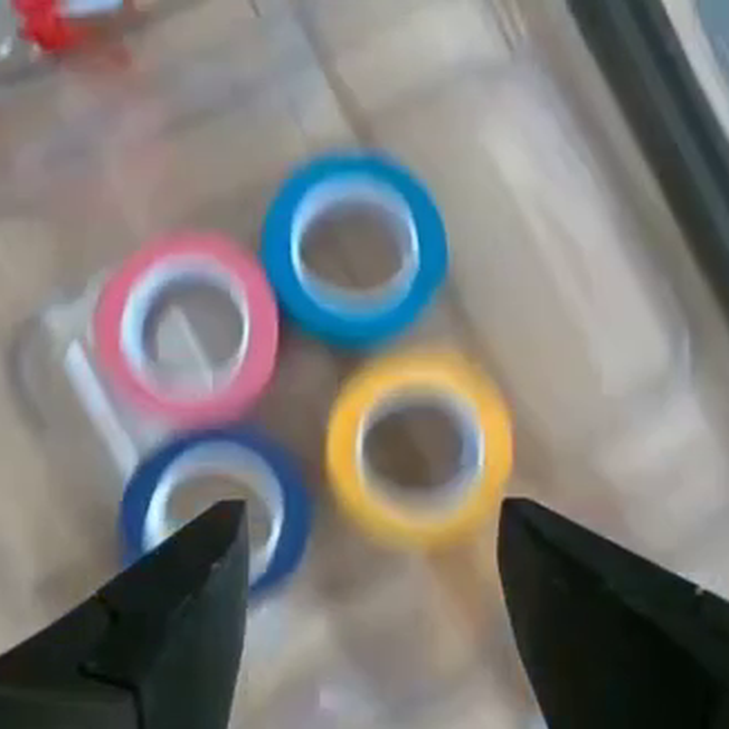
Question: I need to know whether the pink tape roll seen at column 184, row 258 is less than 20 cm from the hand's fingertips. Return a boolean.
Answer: True

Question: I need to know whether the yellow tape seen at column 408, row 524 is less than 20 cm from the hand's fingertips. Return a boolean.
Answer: True

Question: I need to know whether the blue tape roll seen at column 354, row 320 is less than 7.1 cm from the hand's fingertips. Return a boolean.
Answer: False

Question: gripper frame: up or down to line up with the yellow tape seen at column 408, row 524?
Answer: Down

